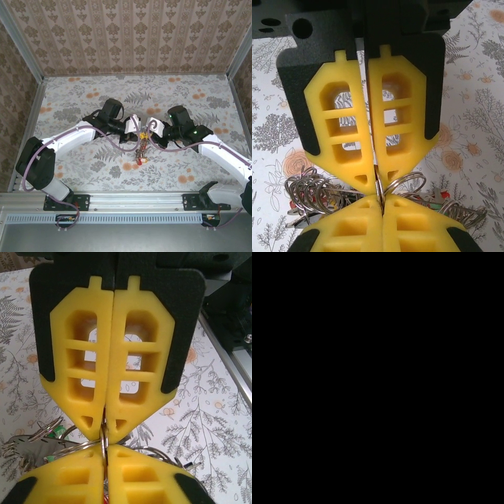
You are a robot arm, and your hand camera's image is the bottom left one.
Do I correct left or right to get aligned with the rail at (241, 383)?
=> right
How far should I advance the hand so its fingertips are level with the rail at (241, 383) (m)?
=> approx. 0.186 metres
